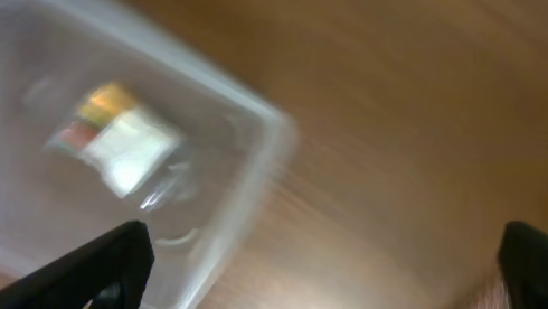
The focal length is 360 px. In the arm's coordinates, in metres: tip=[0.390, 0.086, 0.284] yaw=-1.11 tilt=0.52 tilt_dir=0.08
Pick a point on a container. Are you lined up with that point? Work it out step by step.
Container: pixel (59, 44)
Where the gripper would land: (263, 153)
Gap right in the picture ≈ -0.199 m
Gap up in the picture ≈ 0.107 m
Picture right, in the arm's axes = (cos(yaw), sin(yaw)) = (cos(-1.11), sin(-1.11)) = (0.445, -0.896)
Picture up, in the arm's axes = (-sin(yaw), cos(yaw)) = (0.896, 0.445)
Move = gap right · picture right + gap up · picture up = -0.199 · (0.445, -0.896) + 0.107 · (0.896, 0.445) = (0.007, 0.226) m
Target = tip + move = (0.390, 0.086) + (0.007, 0.226) = (0.397, 0.312) m
Distance to move = √(0.007² + 0.226²) = 0.226 m
Lined up (within 0.02 m)? 0.226 ≥ 0.02, so no
